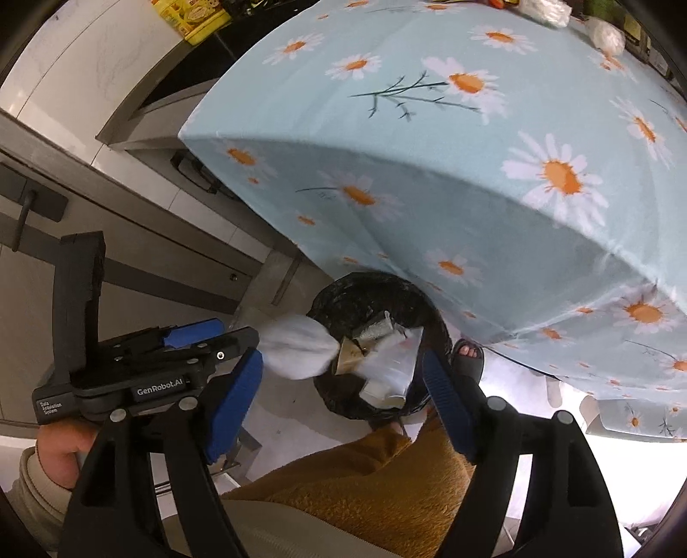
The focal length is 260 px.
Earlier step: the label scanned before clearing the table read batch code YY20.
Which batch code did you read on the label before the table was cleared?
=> YY20
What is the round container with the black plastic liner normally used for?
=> Holding rubbish
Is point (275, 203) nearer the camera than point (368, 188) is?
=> no
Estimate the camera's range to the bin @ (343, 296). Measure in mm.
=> 473 mm
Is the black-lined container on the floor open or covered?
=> Open
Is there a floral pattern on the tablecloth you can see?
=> Yes, it has daisies.
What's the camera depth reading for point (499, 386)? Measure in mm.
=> 767 mm
